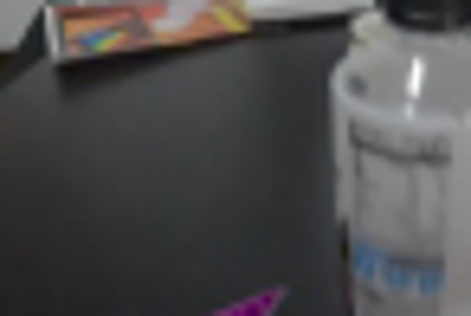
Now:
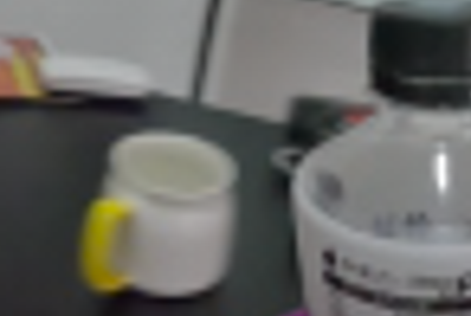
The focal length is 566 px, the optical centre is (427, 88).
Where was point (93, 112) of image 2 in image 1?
[296, 34]
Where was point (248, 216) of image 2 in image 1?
hidden
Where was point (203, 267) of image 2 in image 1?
hidden
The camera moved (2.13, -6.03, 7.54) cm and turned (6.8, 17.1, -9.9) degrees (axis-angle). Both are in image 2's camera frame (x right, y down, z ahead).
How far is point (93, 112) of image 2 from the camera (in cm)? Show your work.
In image 1: (296, 34)
Lens distortion: too large to triangulate
Estimated depth ≈ 52.9 cm
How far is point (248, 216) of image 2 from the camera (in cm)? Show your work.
In image 1: hidden, so can't triangulate
Estimated depth ≈ 46.8 cm
